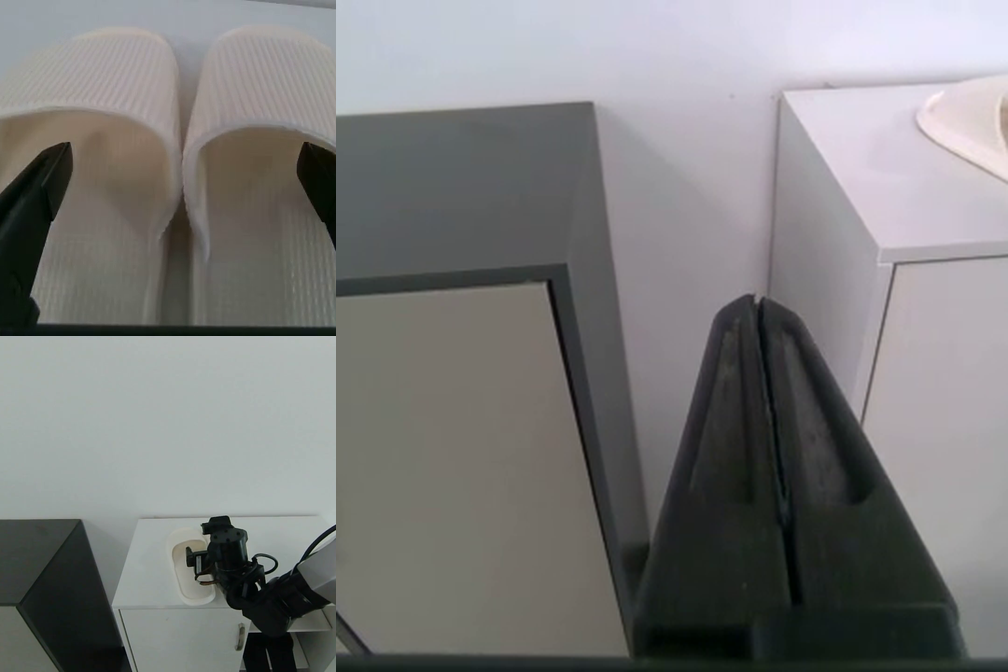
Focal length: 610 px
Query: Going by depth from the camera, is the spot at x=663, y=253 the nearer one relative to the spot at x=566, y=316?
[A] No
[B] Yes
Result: A
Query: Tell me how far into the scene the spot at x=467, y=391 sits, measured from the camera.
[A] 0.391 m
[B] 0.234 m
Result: A
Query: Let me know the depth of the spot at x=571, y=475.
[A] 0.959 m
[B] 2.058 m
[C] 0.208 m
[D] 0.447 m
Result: D
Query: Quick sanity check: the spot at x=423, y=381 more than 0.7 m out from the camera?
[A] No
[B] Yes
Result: A
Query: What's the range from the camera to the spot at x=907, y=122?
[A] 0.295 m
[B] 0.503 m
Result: B
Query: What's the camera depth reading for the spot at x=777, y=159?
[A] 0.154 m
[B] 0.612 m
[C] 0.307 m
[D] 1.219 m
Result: B
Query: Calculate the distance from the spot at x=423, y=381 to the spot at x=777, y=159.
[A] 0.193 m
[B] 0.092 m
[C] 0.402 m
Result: C
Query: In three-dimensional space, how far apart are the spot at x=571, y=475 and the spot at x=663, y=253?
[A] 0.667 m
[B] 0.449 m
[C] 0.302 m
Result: C
